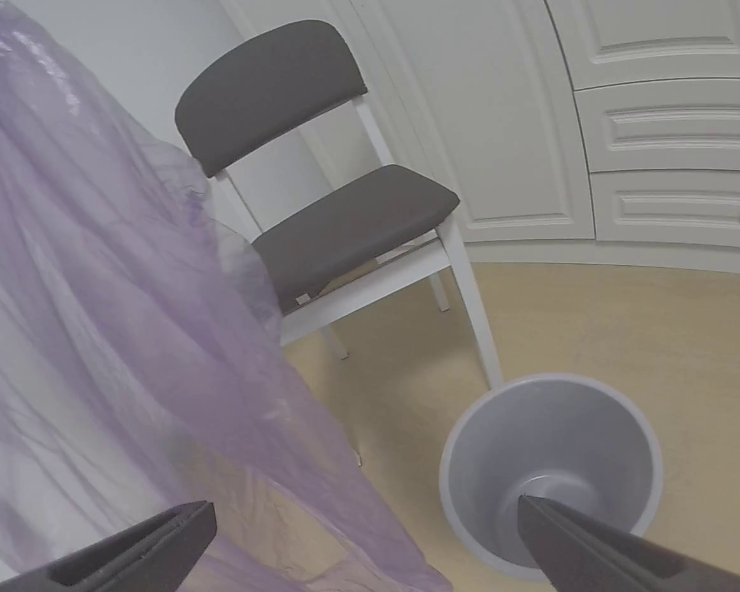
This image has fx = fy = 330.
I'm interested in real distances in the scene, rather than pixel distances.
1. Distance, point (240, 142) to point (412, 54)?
It comes to 44.4 cm.
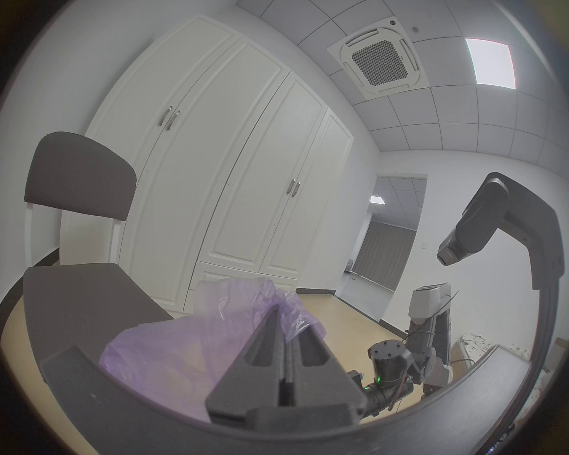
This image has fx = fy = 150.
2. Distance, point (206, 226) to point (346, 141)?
It comes to 127.8 cm.
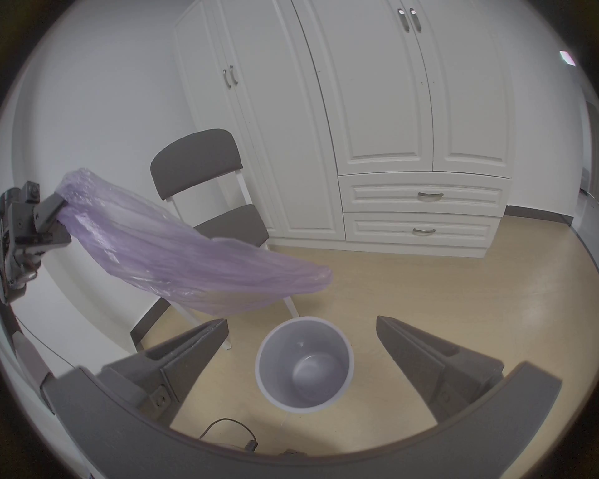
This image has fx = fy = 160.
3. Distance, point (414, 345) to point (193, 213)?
It comes to 129.6 cm.
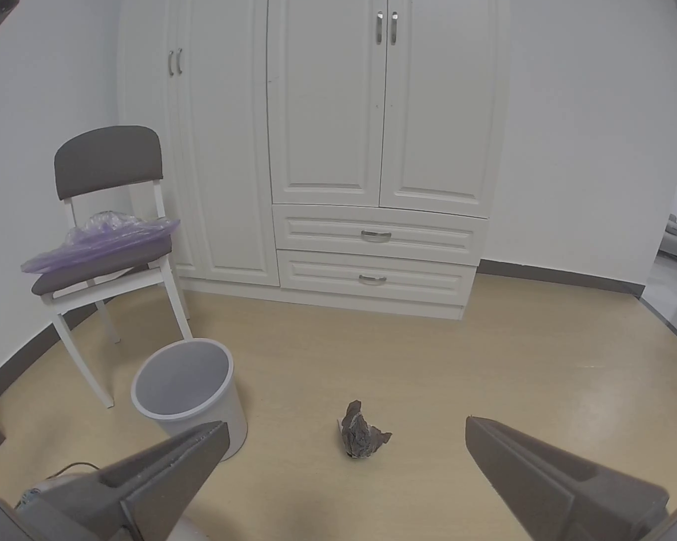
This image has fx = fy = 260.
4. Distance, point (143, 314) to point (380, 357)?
It comes to 110.7 cm.
